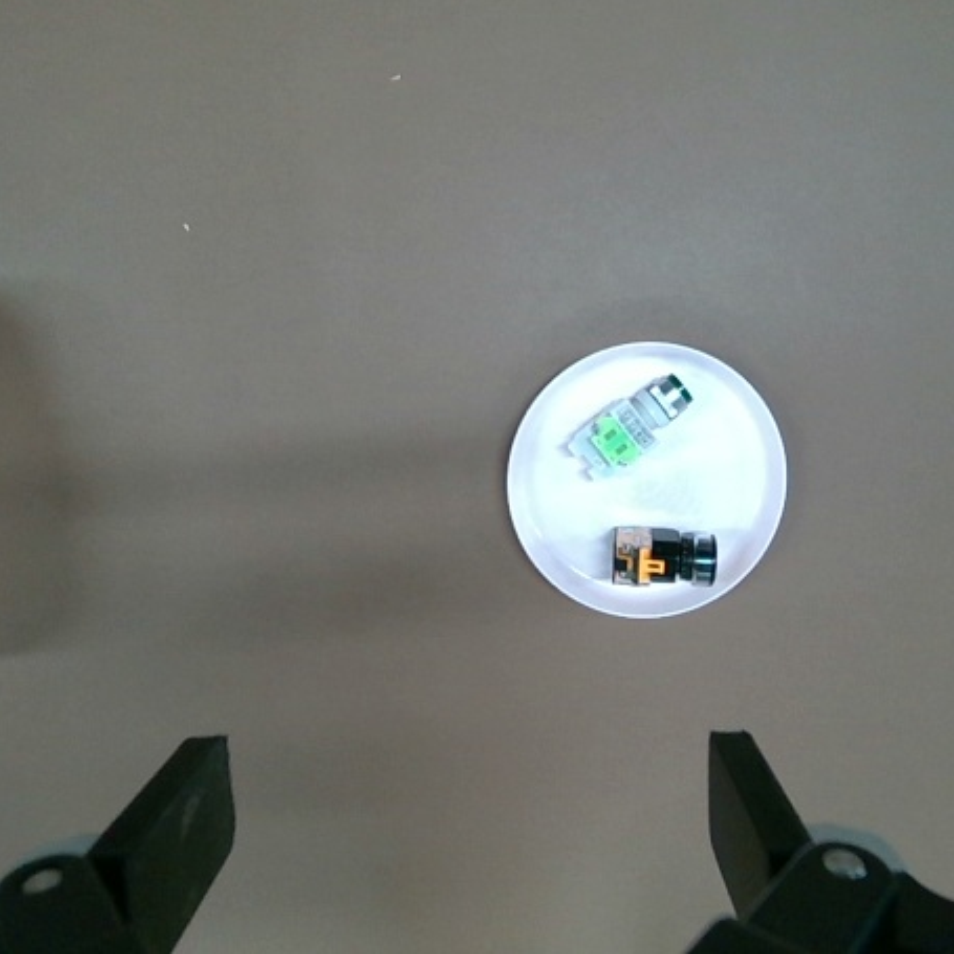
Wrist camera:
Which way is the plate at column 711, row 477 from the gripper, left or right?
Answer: Right
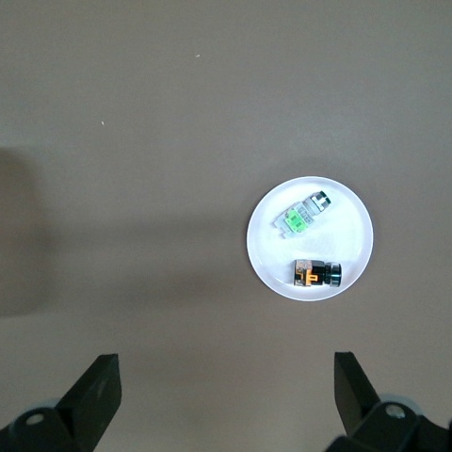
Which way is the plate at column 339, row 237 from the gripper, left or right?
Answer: Right
